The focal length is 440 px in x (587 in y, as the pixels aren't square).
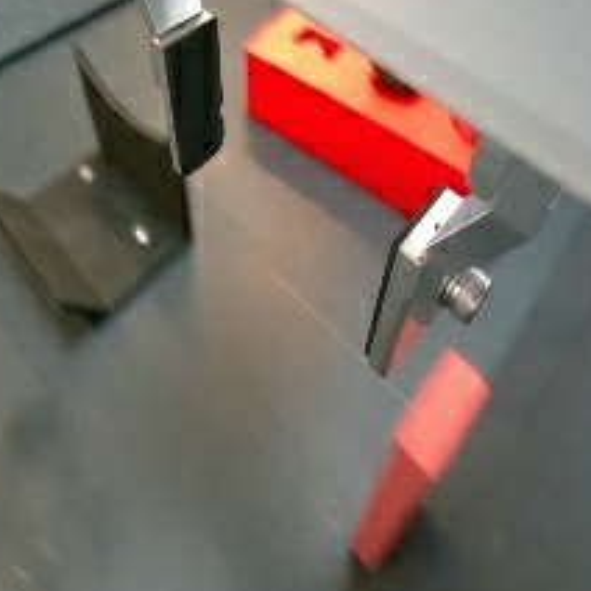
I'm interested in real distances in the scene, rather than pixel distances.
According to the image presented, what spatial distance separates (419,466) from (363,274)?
184 millimetres

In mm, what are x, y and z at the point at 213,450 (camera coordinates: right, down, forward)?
(-49, 70, 255)

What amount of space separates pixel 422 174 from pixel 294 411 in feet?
0.543

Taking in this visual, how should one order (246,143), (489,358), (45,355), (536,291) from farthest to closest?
(246,143) > (536,291) > (489,358) > (45,355)

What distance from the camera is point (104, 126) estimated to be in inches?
13.42

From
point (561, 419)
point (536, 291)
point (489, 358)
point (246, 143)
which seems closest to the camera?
point (561, 419)

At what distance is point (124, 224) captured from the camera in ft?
1.081

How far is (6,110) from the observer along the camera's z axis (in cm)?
40.2

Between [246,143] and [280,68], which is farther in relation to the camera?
[246,143]

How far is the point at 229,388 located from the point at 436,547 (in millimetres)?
136

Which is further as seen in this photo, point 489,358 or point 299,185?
point 299,185

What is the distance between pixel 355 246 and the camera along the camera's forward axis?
0.341 m

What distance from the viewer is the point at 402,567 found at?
0.704 feet

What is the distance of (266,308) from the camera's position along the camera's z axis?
30.8 cm

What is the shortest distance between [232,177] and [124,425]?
0.606 feet

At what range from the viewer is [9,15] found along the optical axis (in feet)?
1.444

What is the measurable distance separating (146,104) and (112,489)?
28.7cm

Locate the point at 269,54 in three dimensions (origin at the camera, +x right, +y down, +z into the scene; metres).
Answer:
(-0.023, -0.152, 0.371)

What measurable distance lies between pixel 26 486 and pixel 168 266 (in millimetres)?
144

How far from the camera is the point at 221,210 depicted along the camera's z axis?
1.153ft

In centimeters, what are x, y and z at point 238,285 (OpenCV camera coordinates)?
(-4.2, -0.5, 31.6)

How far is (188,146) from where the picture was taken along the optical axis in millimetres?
174
